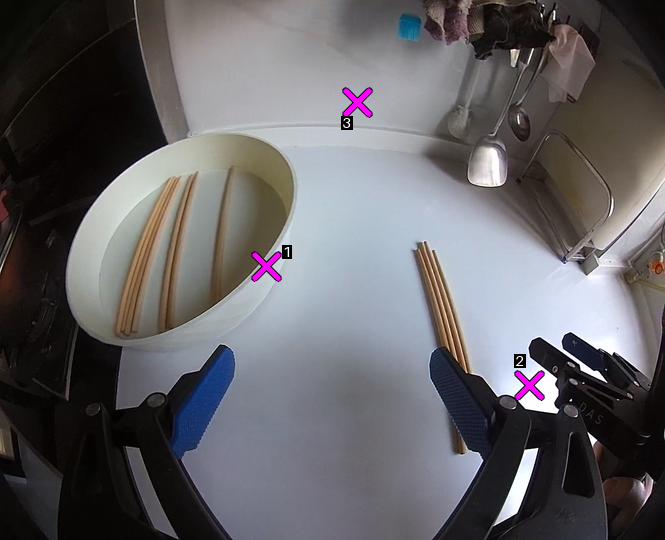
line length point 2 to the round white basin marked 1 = 31 cm
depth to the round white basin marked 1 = 18 cm
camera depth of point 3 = 34 cm
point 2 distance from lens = 22 cm
